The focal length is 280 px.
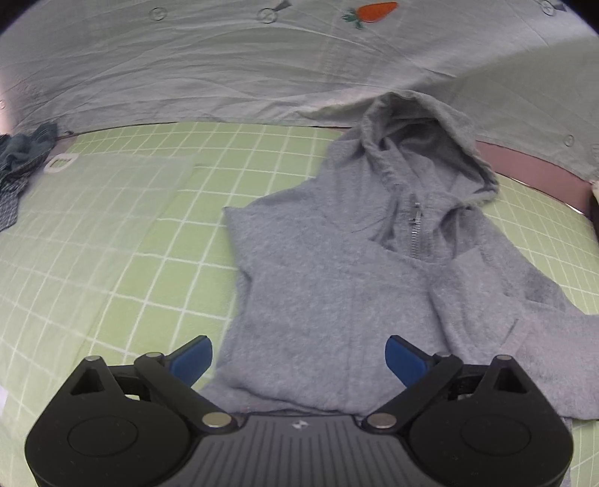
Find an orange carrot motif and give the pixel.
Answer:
(377, 12)

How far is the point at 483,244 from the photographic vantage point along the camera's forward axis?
242 mm

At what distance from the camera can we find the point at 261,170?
1.051 feet

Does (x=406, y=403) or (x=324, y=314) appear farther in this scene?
(x=324, y=314)

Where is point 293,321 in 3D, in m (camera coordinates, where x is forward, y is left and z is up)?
(0.206, 0.004, -0.035)

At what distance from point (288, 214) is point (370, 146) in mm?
149

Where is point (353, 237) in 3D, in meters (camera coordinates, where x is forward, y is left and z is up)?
(0.252, -0.050, 0.033)

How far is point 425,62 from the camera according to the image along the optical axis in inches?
10.80

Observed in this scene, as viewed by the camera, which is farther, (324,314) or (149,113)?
(149,113)

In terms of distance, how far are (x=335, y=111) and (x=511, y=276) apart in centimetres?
32.3

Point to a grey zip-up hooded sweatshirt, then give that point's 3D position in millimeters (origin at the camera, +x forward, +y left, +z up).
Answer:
(318, 285), at (225, -16, -9)

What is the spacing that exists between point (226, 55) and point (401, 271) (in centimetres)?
40.0

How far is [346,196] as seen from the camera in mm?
282

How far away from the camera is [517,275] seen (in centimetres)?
24.3

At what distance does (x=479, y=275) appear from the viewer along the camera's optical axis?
0.231 meters

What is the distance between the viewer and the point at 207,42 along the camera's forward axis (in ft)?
1.004

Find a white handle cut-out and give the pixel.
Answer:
(60, 164)

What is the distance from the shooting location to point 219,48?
0.314 meters

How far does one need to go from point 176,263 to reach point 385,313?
18.8 centimetres

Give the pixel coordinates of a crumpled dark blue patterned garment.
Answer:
[19, 165]
